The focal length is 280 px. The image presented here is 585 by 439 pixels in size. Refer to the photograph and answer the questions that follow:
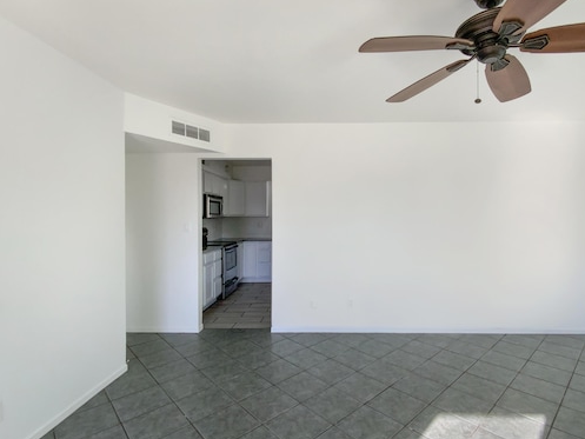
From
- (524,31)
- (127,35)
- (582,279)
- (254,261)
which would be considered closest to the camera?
(524,31)

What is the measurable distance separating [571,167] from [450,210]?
4.93 feet

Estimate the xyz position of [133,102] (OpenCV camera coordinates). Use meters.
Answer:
(-1.45, -1.09, 2.80)

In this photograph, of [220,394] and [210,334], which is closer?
[220,394]

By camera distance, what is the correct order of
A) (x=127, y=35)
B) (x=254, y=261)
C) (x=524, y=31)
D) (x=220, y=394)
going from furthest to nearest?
(x=254, y=261) > (x=220, y=394) > (x=127, y=35) > (x=524, y=31)

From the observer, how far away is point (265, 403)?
2.24m

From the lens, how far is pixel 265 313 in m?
4.30

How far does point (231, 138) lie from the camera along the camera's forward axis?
3.60m

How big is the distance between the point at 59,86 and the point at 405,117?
310 cm

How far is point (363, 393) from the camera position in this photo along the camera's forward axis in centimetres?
228

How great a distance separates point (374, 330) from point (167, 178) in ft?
10.4

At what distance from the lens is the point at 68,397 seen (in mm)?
2244

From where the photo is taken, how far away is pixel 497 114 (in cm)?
295

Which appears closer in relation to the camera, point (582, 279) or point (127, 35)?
point (127, 35)

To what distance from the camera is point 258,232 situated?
6638 mm

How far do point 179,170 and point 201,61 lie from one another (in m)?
1.75

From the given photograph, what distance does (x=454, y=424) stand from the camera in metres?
1.89

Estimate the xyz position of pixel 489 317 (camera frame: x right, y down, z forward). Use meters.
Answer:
(2.45, 1.21, 3.29)

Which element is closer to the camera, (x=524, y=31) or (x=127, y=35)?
(x=524, y=31)

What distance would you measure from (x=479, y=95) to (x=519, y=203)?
1578 millimetres

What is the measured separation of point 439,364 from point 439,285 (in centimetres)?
101

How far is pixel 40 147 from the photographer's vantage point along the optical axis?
202 cm

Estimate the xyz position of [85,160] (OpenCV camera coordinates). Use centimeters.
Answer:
(-158, -46, 236)
